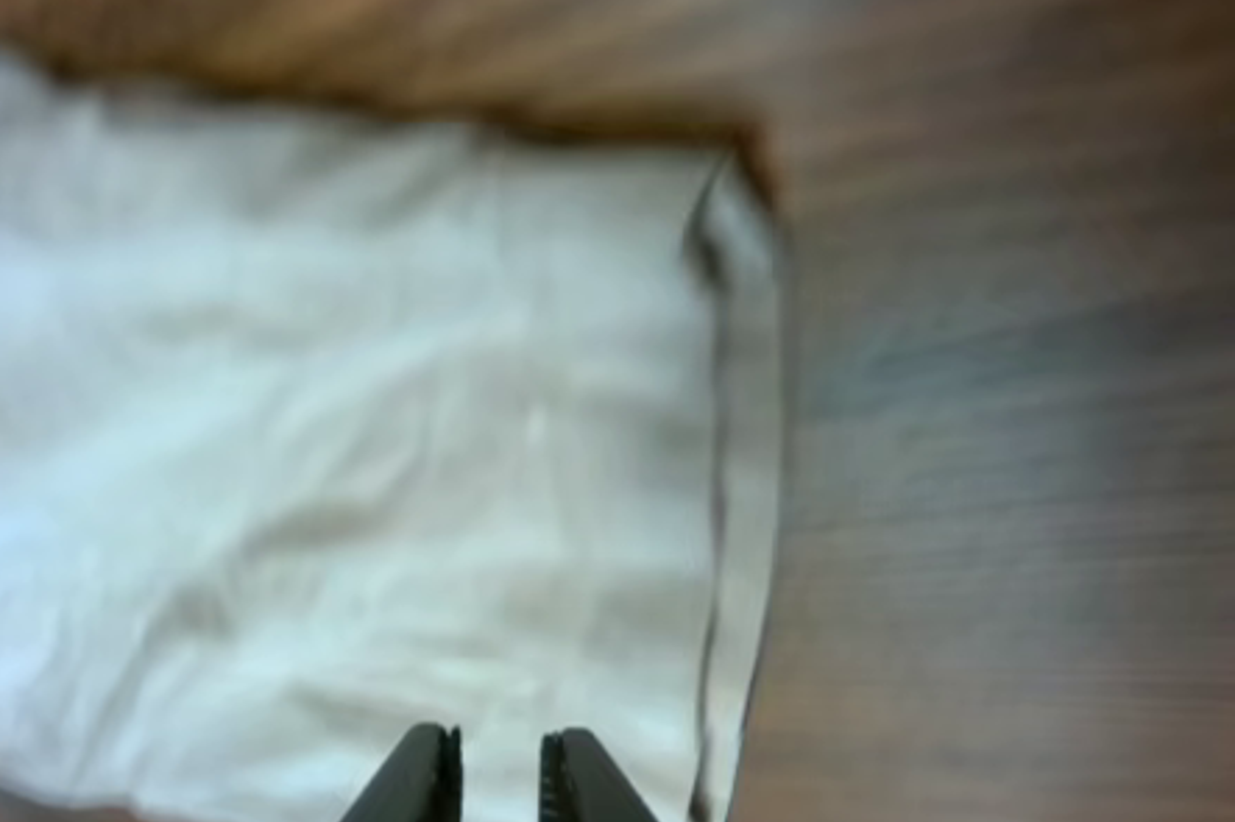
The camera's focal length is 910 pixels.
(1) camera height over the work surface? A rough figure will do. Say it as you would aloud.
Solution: twelve centimetres
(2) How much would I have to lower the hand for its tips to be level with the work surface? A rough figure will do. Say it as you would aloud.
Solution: seven centimetres
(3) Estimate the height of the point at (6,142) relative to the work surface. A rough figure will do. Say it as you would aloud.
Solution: zero centimetres
